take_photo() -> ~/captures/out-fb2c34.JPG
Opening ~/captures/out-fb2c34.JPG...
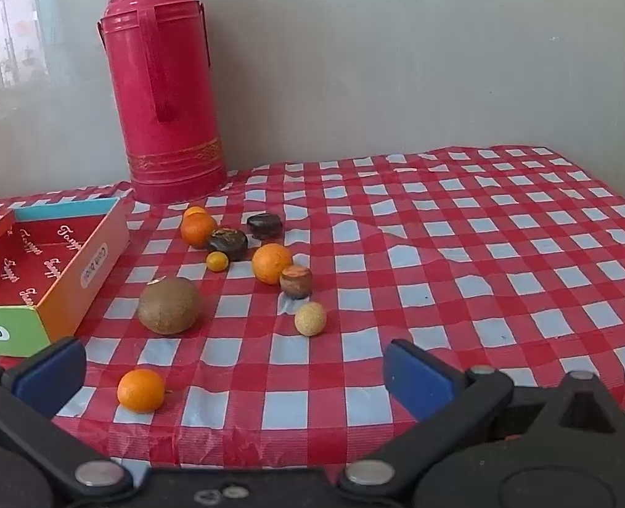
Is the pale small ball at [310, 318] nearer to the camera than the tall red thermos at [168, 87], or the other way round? the pale small ball
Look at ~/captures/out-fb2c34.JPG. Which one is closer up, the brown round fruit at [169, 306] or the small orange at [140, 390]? the small orange
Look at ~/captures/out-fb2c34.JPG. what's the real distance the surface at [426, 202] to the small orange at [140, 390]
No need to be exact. roughly 42 cm
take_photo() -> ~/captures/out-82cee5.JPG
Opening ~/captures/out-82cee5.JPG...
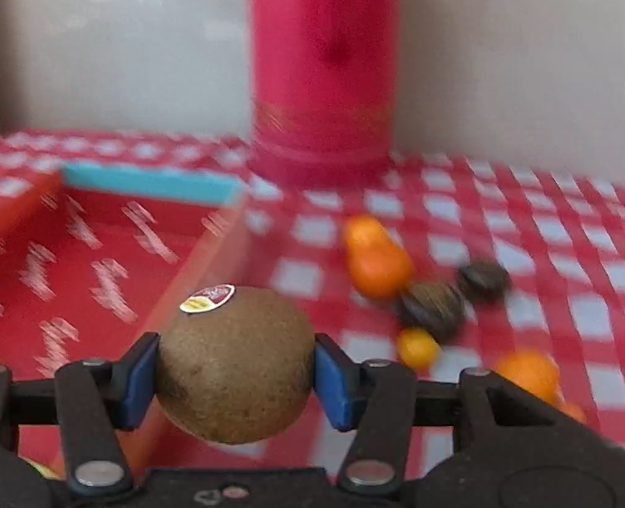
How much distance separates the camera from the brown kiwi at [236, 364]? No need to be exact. roughly 11 cm
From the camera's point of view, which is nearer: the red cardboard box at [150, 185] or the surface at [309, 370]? the surface at [309, 370]
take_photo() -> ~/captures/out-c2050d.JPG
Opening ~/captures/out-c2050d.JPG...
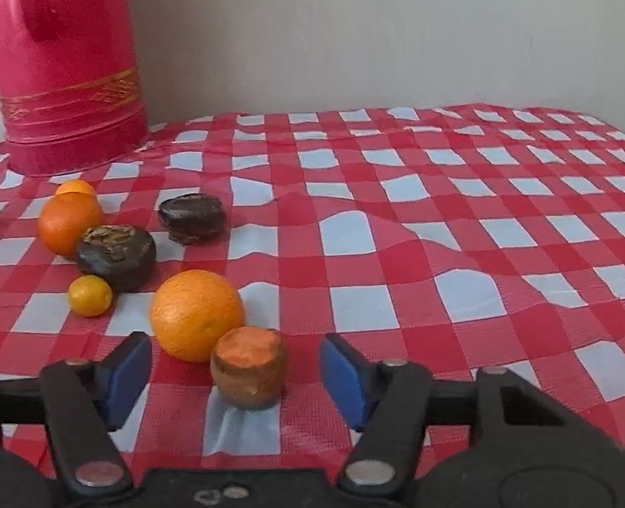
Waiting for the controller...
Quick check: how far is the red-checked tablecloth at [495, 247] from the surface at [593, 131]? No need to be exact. roughly 34 cm
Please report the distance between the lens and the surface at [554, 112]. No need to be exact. roughly 52 cm
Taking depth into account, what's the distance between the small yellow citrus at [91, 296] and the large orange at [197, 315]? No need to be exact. roughly 7 cm
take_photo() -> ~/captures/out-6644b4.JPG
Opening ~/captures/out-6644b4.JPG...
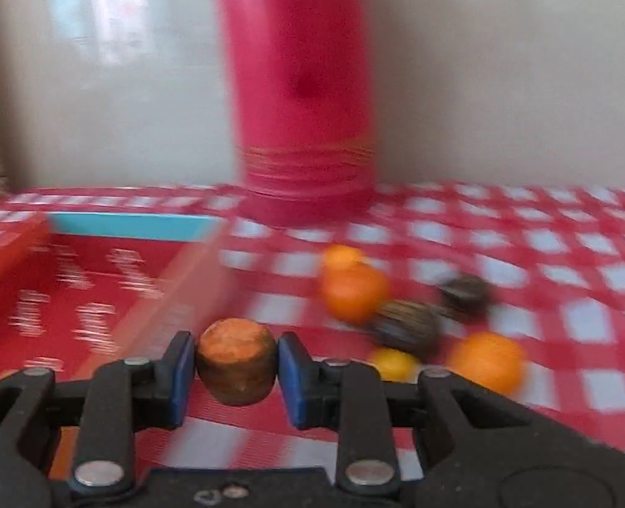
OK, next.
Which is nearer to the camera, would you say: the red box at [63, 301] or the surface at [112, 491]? the surface at [112, 491]
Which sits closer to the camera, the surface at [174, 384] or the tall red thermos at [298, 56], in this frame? the surface at [174, 384]
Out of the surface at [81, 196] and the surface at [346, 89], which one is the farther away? the surface at [81, 196]
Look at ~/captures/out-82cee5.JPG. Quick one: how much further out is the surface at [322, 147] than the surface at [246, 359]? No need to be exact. roughly 30 cm
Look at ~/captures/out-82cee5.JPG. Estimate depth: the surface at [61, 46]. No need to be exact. roughly 53 cm
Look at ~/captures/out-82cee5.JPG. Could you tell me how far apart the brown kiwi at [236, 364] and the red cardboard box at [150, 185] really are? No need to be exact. roughly 26 cm
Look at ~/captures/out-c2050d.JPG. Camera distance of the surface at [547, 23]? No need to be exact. roughly 48 cm
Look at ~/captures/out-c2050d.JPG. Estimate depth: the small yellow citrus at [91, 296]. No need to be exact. roughly 20 cm
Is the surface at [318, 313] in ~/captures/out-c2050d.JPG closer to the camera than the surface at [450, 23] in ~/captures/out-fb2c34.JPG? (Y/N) Y
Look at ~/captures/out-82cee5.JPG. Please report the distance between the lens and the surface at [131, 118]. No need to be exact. roughly 58 cm
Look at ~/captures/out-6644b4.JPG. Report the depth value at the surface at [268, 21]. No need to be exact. roughly 35 cm
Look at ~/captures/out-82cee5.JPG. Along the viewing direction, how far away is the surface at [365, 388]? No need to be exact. roughly 10 cm
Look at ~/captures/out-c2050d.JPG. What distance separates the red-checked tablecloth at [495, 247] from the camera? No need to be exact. roughly 26 cm
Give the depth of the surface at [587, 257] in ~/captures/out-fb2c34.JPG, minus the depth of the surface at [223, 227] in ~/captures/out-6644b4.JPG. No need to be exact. 10 cm
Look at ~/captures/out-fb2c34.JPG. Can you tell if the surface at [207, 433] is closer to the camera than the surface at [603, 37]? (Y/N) Y
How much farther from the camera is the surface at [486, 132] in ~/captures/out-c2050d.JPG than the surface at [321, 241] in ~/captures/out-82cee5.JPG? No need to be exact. 8 cm
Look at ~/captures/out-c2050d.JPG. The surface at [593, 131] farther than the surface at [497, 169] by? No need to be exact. roughly 10 cm
